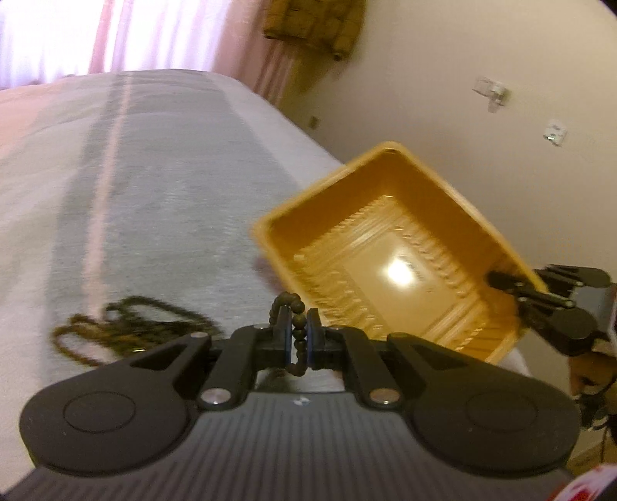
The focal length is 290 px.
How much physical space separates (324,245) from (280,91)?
174.4 cm

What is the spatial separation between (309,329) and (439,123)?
139.8cm

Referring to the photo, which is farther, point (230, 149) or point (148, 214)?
point (230, 149)

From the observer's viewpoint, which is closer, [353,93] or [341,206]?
[341,206]

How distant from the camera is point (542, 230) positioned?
86.6 cm

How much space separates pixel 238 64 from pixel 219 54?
0.483 ft

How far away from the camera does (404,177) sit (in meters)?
0.338

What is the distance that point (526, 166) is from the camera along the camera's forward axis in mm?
878

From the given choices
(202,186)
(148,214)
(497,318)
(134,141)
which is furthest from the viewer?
(134,141)

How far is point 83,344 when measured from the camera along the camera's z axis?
0.191m

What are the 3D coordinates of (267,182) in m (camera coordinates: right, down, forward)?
(-0.058, -0.104, 0.480)

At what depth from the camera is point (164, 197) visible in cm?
37.4

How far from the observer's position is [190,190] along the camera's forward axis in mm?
403

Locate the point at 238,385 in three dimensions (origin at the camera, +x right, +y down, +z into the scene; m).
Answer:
(-0.016, 0.035, 0.064)

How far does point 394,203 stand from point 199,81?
0.894 m

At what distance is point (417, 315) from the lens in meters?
0.293

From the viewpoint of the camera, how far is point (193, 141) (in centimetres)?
52.9

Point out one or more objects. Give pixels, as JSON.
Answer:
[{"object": "dark bead necklace", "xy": [297, 339]}]
